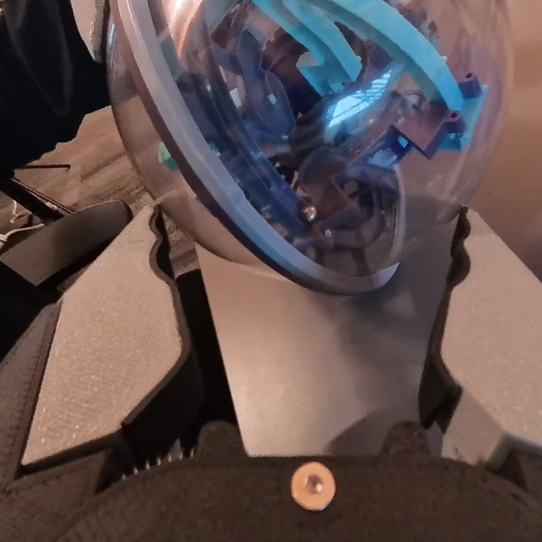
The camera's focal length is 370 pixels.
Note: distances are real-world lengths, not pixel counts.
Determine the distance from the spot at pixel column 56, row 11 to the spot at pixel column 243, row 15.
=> About 251 mm.
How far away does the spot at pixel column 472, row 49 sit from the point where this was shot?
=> About 91 mm.
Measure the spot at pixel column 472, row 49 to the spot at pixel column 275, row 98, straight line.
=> About 57 mm.
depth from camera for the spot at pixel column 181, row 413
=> About 76 mm.
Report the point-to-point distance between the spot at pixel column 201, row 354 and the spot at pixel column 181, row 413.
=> About 243 mm.
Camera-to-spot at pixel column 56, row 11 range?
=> About 258 mm.
